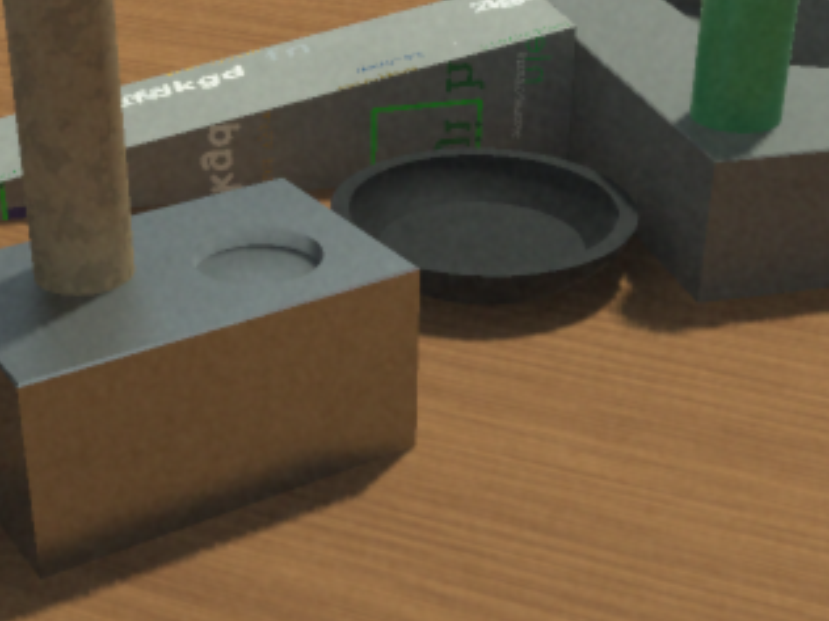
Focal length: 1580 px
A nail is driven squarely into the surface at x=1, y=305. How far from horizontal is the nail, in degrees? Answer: 90°
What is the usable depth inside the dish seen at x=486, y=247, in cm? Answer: 1.0 centimetres
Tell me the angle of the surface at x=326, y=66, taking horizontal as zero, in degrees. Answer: 11°
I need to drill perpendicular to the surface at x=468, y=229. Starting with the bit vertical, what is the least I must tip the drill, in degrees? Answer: 0°
